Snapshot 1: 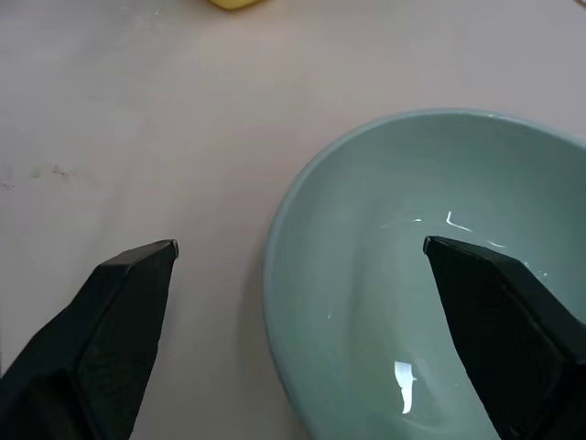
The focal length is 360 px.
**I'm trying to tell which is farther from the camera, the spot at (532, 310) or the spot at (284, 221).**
The spot at (284, 221).

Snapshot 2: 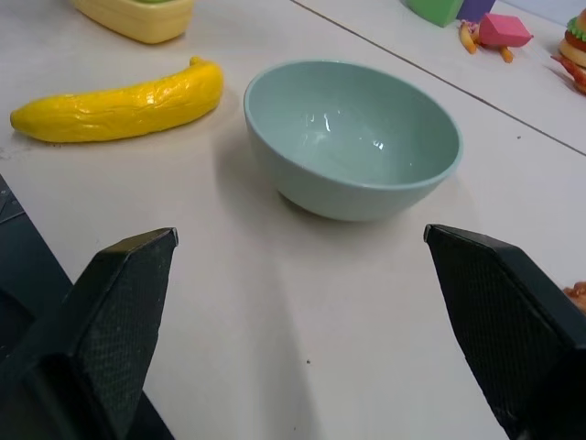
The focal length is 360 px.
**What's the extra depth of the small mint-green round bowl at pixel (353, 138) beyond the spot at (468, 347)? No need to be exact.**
Approximately 0.19 m.

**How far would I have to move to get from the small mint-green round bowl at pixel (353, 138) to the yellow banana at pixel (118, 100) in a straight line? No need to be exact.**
Approximately 0.16 m.

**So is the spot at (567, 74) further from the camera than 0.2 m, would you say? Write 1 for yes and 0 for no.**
1

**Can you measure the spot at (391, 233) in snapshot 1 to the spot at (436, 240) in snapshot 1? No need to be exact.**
Approximately 0.05 m.

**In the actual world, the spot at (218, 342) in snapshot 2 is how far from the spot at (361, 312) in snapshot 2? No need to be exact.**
Approximately 0.08 m.

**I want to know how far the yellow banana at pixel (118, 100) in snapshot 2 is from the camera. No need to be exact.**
Approximately 0.23 m.

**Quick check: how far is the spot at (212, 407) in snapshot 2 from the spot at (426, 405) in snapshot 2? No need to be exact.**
Approximately 0.10 m.

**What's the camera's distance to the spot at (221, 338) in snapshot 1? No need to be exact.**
Approximately 0.13 m.

